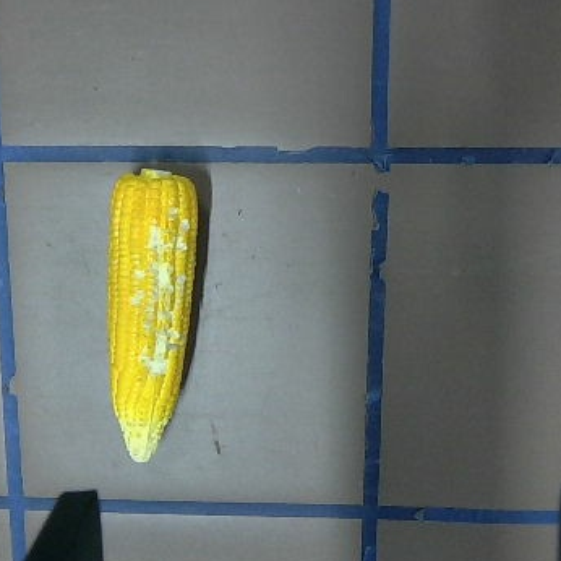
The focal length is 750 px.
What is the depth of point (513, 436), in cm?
48.9
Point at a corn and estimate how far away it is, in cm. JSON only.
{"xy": [154, 201], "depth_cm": 42.8}
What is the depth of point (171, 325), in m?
0.445
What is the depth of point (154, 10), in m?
0.447
